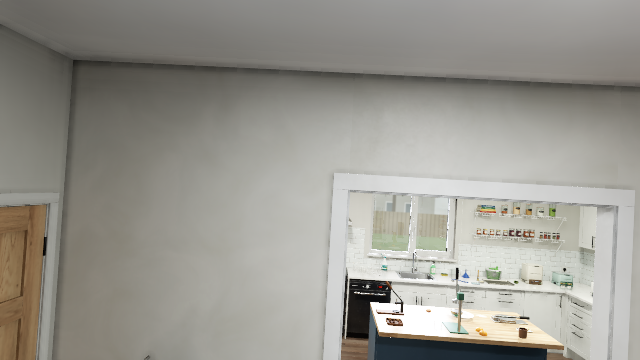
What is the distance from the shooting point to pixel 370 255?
614.0cm

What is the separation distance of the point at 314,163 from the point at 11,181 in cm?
132.8

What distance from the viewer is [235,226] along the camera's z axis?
1.96m

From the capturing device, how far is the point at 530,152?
6.283 ft

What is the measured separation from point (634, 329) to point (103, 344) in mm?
2612

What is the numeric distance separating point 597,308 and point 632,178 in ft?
2.19

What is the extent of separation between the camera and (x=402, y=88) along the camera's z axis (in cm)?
194.6

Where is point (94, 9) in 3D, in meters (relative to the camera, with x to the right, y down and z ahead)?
(-0.799, -0.604, 1.384)

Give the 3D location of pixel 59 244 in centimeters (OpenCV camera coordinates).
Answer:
(-132.9, 32.9, 199.3)

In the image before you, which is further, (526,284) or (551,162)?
(526,284)

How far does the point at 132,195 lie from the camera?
198.8cm

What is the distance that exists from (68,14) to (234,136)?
32.51 inches

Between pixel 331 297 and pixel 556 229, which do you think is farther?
pixel 556 229

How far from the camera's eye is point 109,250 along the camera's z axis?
198.6 cm

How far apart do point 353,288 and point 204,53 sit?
4487 mm

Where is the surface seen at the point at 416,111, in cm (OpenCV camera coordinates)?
(47.9, -34.0, 194.1)

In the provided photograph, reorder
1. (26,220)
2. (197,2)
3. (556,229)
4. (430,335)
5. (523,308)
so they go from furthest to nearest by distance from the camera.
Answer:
(556,229) → (523,308) → (430,335) → (26,220) → (197,2)

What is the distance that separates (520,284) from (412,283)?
1.62 m

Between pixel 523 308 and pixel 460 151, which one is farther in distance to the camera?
pixel 523 308

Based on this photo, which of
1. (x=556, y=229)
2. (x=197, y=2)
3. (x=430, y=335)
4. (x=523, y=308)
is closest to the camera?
(x=197, y=2)

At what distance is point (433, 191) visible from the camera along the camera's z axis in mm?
1913

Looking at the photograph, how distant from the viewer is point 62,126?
1965 millimetres

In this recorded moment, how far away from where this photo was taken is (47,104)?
1.85 meters
